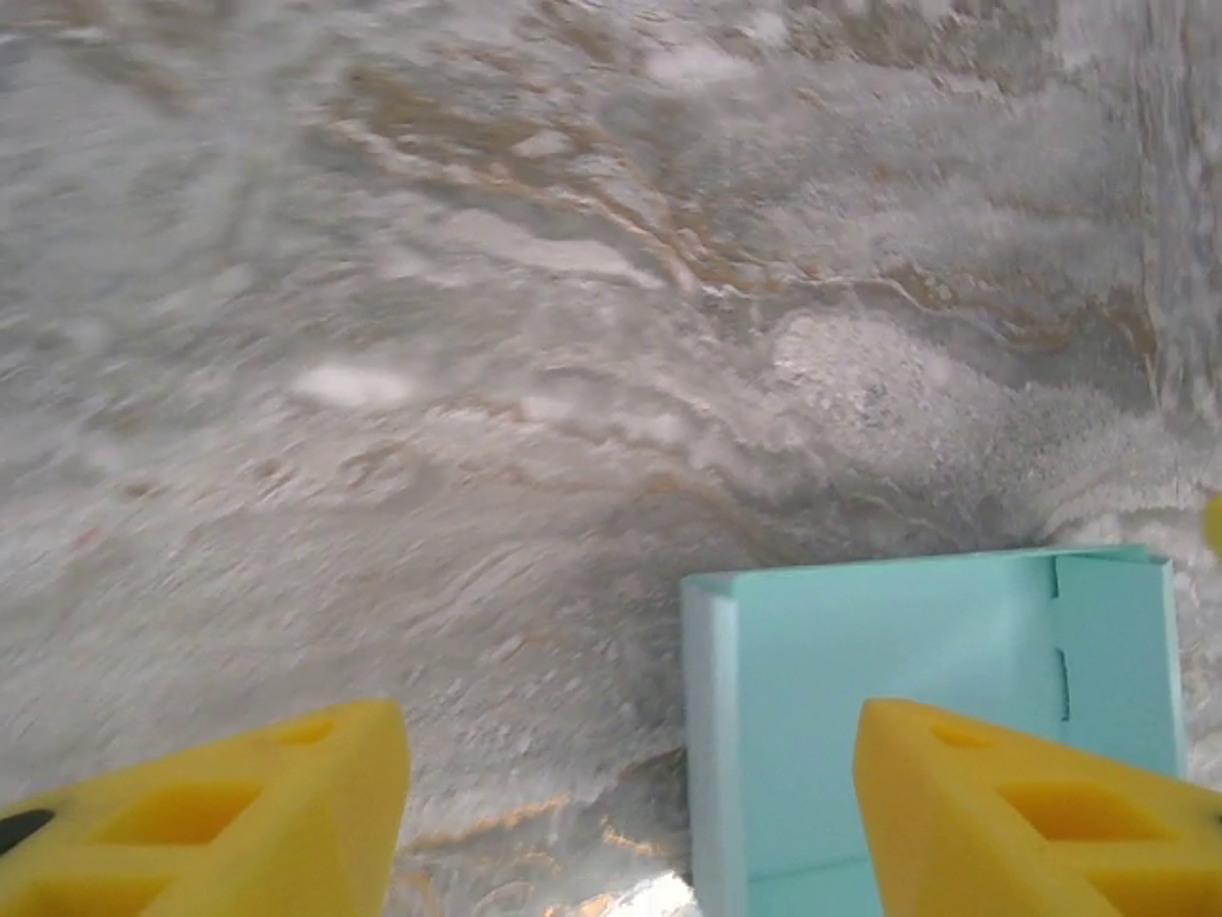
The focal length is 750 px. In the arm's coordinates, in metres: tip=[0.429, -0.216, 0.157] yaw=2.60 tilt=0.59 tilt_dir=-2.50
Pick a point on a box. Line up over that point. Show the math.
Box: pixel (1051, 644)
Going straight down, the gripper lands at: (519, 619)
Error right in the picture ≈ 0.194 m
Error up in the picture ≈ -0.015 m
Picture right, in the arm's axes = (cos(yaw), sin(yaw)) = (cos(2.60), sin(2.60)) = (-0.857, 0.516)
Picture up, in the arm's axes = (-sin(yaw), cos(yaw)) = (-0.516, -0.857)
Move = error right × picture right + error up × picture up = 0.194 × (-0.857, 0.516) + (-0.015) × (-0.516, -0.857) = (-0.159, 0.113) m
New position = tip + move = (0.429, -0.216) + (-0.159, 0.113) = (0.270, -0.103) m
Distance to move = √((-0.159)² + 0.113²) = 0.195 m
Lined up before moving (within 0.02 m)? 0.195 ≥ 0.02, so no
